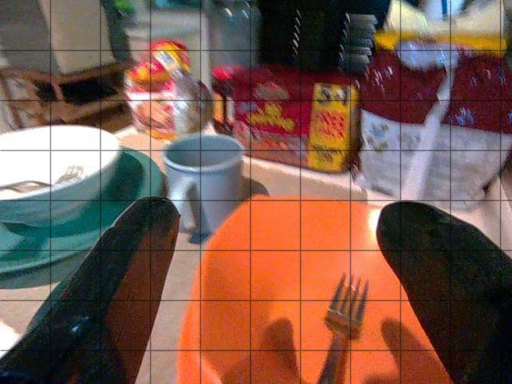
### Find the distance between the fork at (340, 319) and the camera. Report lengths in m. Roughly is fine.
Around 0.23m.

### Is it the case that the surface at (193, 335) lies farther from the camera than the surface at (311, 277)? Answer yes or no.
No

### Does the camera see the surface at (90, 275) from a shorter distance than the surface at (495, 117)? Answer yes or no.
Yes

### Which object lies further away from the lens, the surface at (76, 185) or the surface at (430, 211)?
It would be the surface at (76, 185).

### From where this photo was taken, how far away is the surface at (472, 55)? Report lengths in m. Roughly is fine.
The camera is 0.31m from the surface at (472, 55).

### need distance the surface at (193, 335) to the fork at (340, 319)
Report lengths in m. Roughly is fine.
About 0.11m, straight-line.

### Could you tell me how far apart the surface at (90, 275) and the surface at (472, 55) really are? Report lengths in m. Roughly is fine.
About 0.37m.

